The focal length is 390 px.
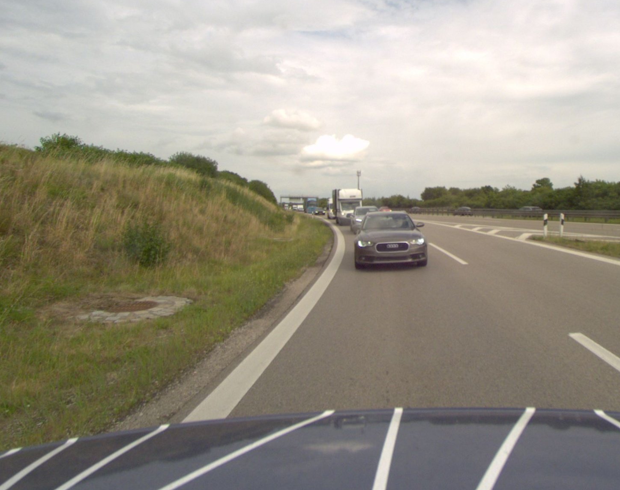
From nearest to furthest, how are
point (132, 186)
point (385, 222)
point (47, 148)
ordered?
point (385, 222), point (132, 186), point (47, 148)

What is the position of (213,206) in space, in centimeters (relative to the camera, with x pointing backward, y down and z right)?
(-2301, -216, -486)

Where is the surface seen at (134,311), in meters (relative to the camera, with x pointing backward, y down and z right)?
(-7.88, 1.13, -2.90)

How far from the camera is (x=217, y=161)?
75169mm

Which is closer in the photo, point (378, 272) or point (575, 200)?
point (378, 272)

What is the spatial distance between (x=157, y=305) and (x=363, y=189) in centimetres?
2772

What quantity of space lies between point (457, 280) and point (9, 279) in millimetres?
8308

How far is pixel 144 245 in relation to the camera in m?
11.0

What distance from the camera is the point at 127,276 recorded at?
33.0 feet

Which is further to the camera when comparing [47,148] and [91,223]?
[47,148]

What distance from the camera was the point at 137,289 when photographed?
357 inches

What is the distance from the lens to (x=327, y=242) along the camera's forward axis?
19678 mm

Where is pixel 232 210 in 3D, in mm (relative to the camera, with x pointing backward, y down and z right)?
(-25398, -2167, -4292)

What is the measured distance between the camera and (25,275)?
8453 mm

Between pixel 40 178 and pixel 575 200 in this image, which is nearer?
pixel 40 178

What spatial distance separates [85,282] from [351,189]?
26604 millimetres

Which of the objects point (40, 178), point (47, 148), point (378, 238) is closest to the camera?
point (378, 238)

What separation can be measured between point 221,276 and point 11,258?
4.57m

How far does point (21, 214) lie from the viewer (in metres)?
10.3

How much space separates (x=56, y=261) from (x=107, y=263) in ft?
4.76

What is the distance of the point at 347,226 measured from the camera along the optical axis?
31.8m

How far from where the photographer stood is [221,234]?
1782cm

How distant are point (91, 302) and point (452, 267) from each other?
7866mm
